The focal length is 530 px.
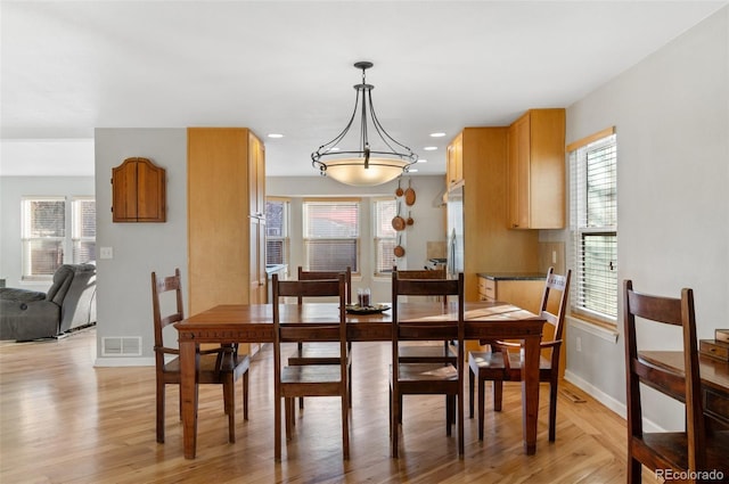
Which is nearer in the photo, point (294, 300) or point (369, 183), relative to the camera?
point (369, 183)

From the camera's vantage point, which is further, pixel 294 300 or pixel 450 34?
pixel 294 300

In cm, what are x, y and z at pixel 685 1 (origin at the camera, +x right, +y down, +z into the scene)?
(154, -115, 253)

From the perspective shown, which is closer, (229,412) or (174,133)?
(229,412)

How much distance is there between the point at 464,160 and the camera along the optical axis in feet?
17.3

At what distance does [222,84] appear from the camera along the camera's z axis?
12.6ft

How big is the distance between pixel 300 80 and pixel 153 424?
255 cm

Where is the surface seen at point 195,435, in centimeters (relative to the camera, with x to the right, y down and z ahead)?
(-94, 108, 294)

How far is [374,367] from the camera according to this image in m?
5.05

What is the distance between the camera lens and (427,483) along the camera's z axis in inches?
103

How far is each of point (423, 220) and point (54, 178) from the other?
6741 millimetres

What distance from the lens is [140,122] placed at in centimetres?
502

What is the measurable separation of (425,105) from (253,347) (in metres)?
3.13

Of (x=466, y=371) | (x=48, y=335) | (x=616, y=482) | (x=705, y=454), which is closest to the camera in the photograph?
(x=705, y=454)

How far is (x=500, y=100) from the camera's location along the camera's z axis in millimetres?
4281

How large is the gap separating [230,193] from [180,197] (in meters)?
0.52

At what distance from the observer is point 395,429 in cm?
286

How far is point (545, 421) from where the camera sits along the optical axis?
3.48m

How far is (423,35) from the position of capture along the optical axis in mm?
2918

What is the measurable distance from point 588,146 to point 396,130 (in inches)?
76.6

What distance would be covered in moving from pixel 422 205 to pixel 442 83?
5025mm

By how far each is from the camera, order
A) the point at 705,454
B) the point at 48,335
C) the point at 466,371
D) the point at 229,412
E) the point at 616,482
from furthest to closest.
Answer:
the point at 48,335 > the point at 466,371 > the point at 229,412 > the point at 616,482 > the point at 705,454

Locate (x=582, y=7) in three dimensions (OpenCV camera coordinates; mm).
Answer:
(1066, -1147, 2578)
